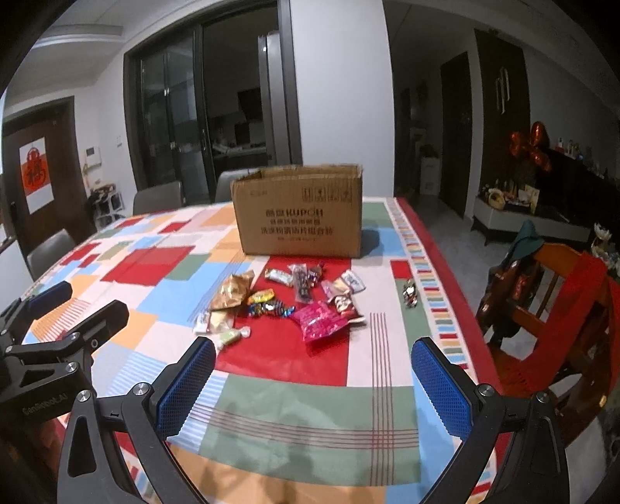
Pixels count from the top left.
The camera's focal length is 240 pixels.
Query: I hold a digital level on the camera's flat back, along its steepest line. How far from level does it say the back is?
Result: Around 61°
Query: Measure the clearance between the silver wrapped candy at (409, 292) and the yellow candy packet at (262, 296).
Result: Around 18.8cm
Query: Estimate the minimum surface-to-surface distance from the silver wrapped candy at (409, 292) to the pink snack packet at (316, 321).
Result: Around 10.0cm
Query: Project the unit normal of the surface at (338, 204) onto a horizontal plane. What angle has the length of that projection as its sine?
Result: Around 89°
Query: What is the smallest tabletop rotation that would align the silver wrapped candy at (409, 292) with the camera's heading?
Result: Around 15°
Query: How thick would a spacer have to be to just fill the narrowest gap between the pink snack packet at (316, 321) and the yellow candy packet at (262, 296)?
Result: Around 4.8cm
